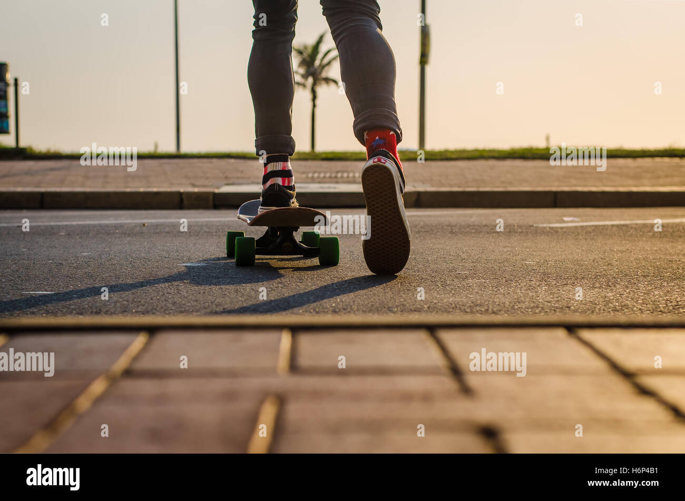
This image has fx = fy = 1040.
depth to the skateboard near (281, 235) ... 231.7 cm
